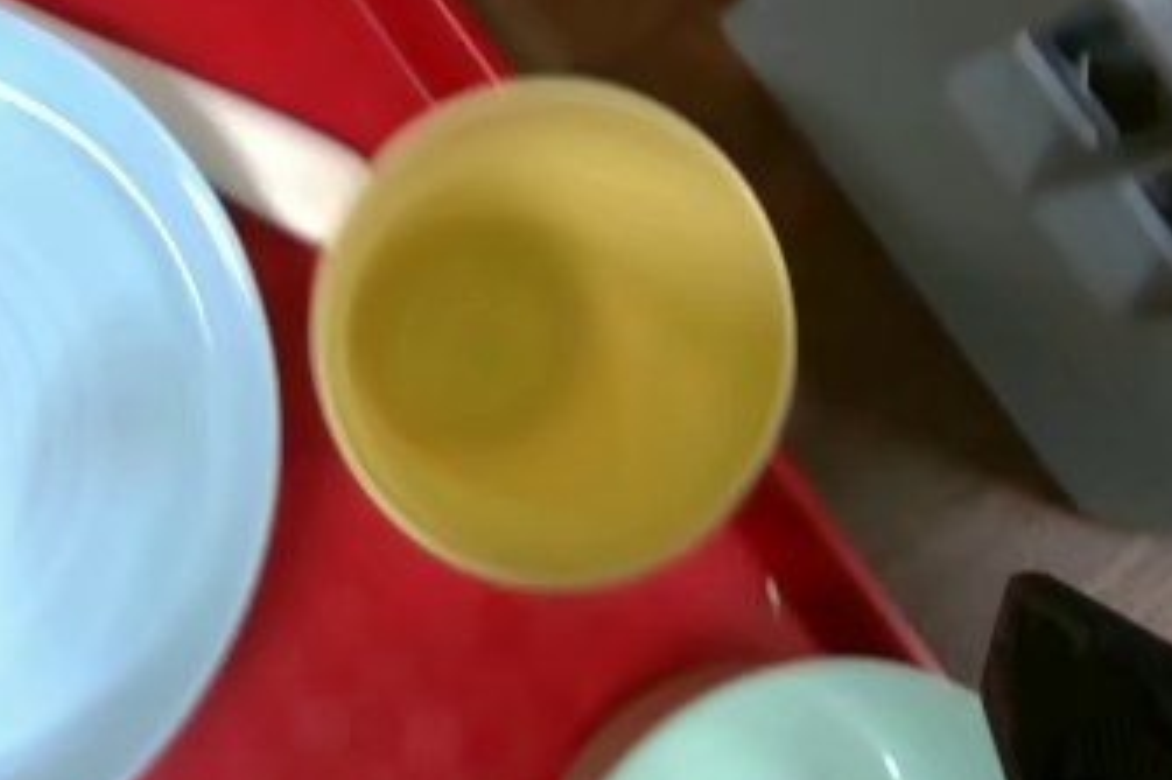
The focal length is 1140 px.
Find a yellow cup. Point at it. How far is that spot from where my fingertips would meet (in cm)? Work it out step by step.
Where the fingertips would meet: pixel (451, 632), depth ≈ 9.5 cm
Yellow cup: pixel (551, 285), depth ≈ 24.5 cm
Ahead = object depth − fingertip depth = 24.5 − 9.5 = 15.0 cm
Right of the fingertips ≈ 2.0 cm
Down from the fingertips ≈ -2.2 cm
Distance = √(ahead² + right² + down²) = √(15.0² + 2.0² + (-2.2)²) = 15.3 cm
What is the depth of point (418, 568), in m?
0.25
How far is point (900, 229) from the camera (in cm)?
26.3
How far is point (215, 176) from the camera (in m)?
0.24
